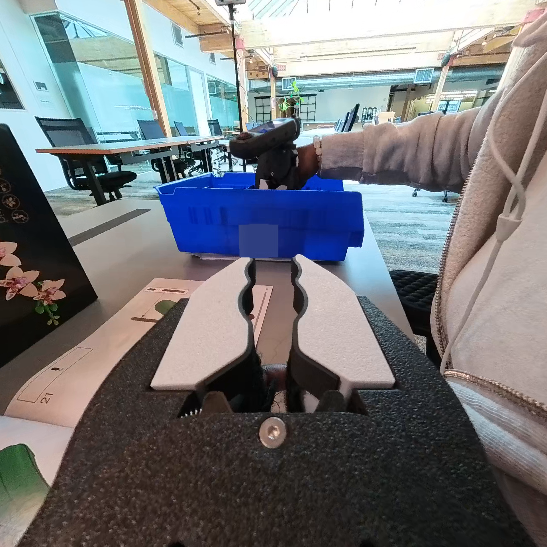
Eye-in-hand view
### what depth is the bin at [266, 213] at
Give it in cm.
31.5 centimeters

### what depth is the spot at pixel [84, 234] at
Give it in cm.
49.5 centimeters

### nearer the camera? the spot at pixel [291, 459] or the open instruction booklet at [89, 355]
the spot at pixel [291, 459]

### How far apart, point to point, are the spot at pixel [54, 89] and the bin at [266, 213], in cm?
614.8 centimeters

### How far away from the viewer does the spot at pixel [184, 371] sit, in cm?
6.7 centimeters

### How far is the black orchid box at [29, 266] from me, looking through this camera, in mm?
223 millimeters

